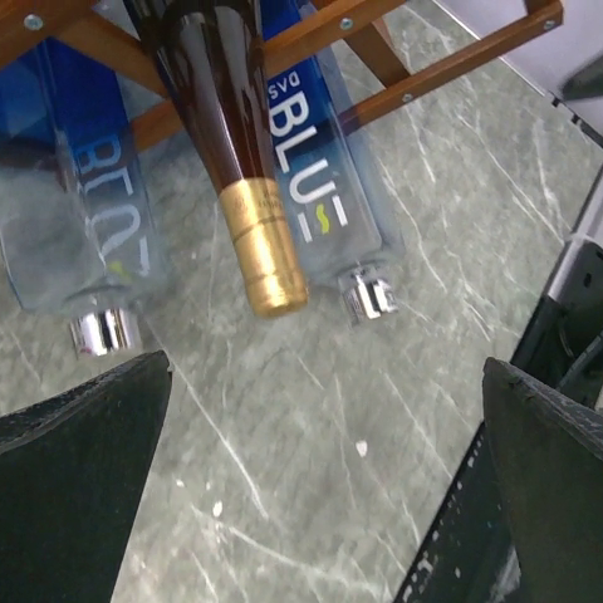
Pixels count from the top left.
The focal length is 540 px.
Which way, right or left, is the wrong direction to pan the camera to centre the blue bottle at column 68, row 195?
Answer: Right.
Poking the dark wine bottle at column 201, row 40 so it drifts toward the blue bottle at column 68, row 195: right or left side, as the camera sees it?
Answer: Right.
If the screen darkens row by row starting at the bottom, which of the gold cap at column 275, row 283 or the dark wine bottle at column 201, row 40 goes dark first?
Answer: The gold cap.
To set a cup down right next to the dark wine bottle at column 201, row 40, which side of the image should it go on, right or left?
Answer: Left.
